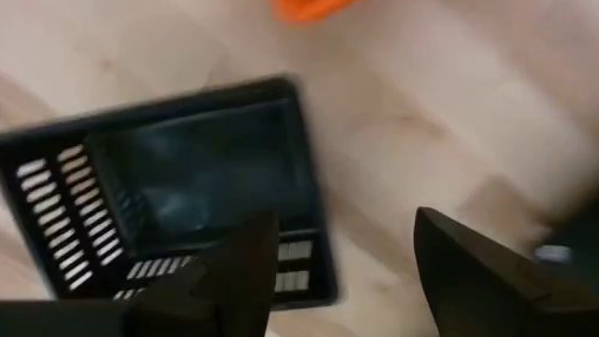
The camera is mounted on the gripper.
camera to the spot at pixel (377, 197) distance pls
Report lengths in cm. 23.5
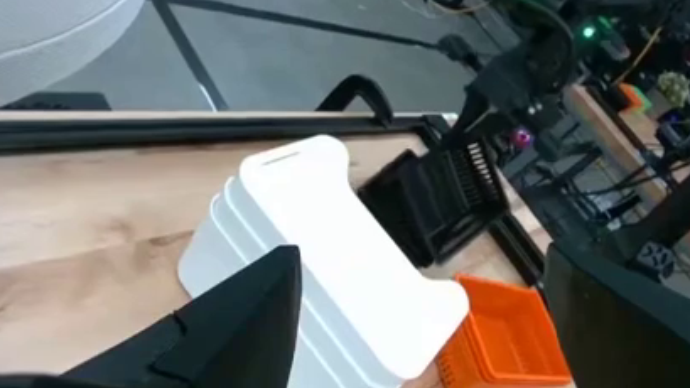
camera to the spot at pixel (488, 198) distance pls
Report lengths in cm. 65.4
